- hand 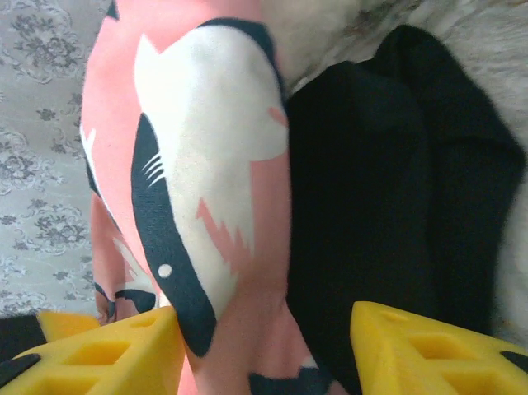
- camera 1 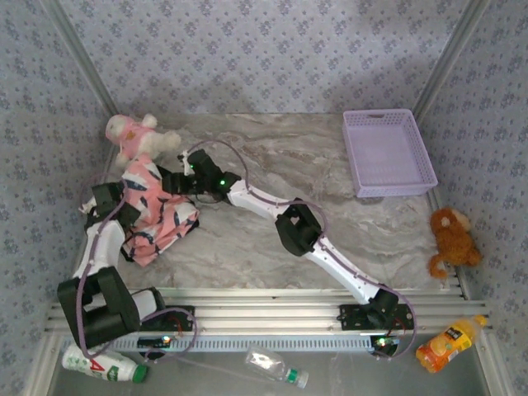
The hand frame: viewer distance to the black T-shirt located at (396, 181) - 0.119 m.
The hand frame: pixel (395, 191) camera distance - 0.118 m.
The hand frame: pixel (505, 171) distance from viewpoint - 0.113 m.
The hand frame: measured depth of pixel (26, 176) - 0.308 m.
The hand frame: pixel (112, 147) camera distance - 0.110 m.
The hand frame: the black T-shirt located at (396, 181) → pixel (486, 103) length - 0.049 m.
